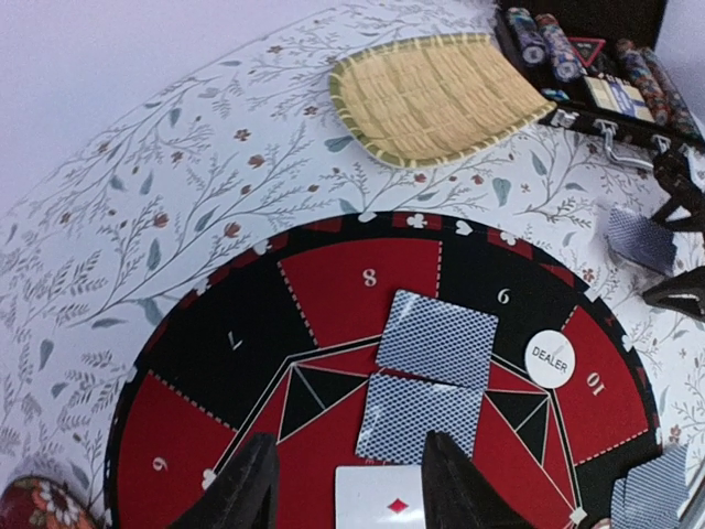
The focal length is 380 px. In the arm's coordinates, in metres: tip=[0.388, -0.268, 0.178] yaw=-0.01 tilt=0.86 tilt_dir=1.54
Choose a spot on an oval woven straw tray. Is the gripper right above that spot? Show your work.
Oval woven straw tray: pixel (424, 101)
Where the gripper would land: (346, 428)
Gap right in the picture ≈ 0.080 m
Gap up in the picture ≈ 0.301 m
Picture right, in the arm's axes = (cos(yaw), sin(yaw)) = (cos(-0.01), sin(-0.01)) = (1.000, -0.010)
Picture up, in the arm's axes = (-sin(yaw), cos(yaw)) = (0.010, 1.000)
Move = gap right * picture right + gap up * picture up = 0.080 * (1.000, -0.010) + 0.301 * (0.010, 1.000) = (0.083, 0.300) m
Target = tip + move = (0.388, -0.268) + (0.083, 0.300) = (0.471, 0.032) m
Distance to move = sqrt(0.083^2 + 0.300^2) = 0.311 m
Lined up (within 0.02 m)? 0.311 >= 0.02, so no
